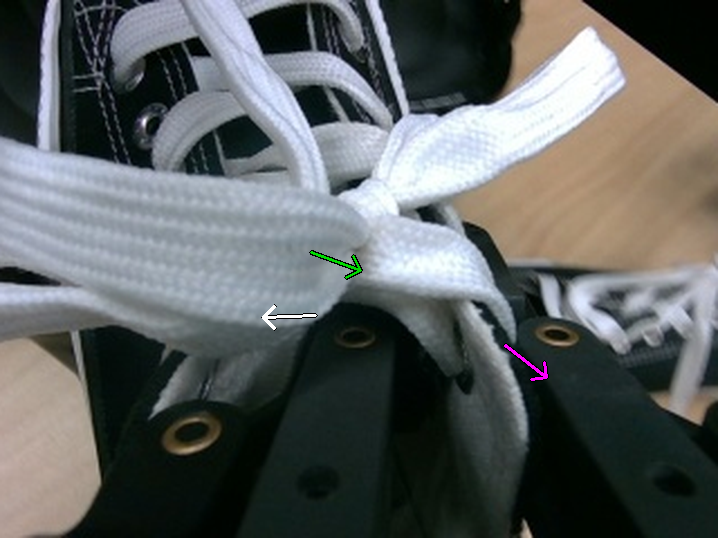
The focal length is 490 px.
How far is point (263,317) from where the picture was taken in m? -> Roughly 0.069 m.
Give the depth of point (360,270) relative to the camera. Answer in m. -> Roughly 0.075 m.
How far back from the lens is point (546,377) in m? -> Roughly 0.066 m.
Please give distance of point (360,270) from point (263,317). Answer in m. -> Roughly 0.016 m.
